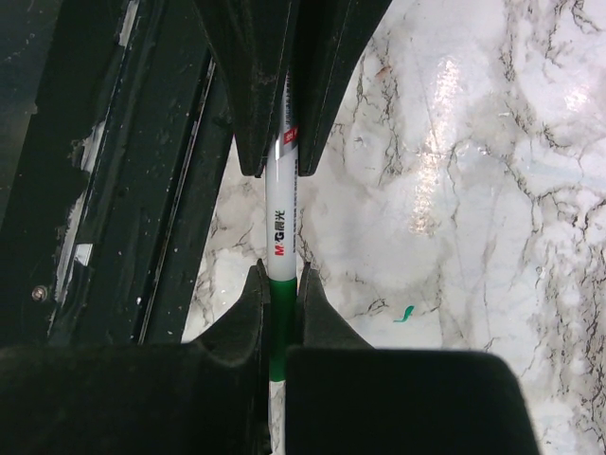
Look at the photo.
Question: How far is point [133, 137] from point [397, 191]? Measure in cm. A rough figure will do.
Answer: 19 centimeters

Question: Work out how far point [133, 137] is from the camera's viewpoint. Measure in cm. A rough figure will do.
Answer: 27 centimeters

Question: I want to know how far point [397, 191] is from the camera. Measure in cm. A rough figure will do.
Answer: 24 centimeters

